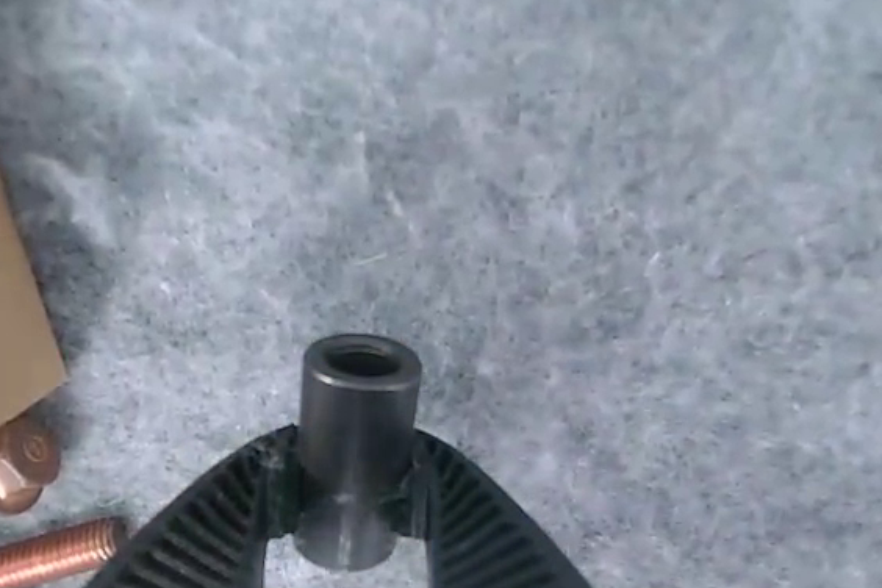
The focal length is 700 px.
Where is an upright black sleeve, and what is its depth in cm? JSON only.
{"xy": [358, 405], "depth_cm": 10.5}
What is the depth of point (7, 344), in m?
0.124
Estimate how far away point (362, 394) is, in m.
0.104
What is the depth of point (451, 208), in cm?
13.3
